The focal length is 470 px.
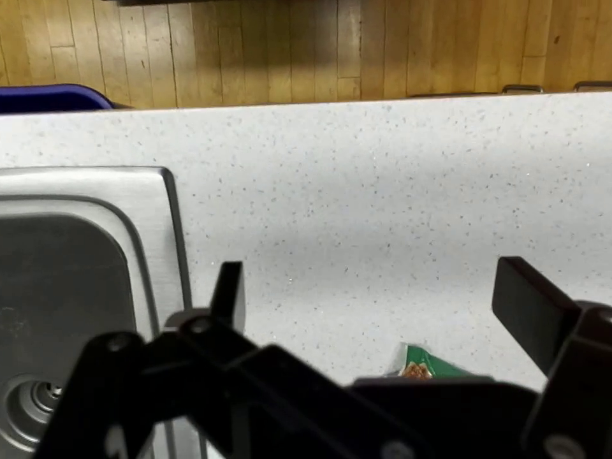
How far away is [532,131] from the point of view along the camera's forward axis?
1.210 feet

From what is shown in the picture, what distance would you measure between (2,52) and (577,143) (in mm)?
1261

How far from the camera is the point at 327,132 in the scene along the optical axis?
35.7cm

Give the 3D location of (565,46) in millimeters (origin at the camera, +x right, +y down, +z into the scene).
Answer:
(644, -457, 1191)

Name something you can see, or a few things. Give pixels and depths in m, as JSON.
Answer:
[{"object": "packet", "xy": [437, 366], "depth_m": 0.412}]

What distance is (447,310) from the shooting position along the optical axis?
1.349ft

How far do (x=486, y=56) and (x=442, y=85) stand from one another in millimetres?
123

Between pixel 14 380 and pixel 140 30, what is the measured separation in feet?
2.891

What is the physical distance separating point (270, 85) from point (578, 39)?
2.537 feet

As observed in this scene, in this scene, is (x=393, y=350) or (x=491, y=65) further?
(x=491, y=65)

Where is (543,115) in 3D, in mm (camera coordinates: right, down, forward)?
(181, -88, 365)

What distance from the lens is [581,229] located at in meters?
0.397

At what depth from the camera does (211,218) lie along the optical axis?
370mm

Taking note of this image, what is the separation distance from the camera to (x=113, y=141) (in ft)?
1.135

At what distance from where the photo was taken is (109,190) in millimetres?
355

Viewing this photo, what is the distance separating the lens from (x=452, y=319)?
0.414m

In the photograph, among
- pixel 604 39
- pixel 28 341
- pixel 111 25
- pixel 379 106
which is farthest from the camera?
pixel 604 39

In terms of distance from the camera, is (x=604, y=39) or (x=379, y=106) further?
(x=604, y=39)
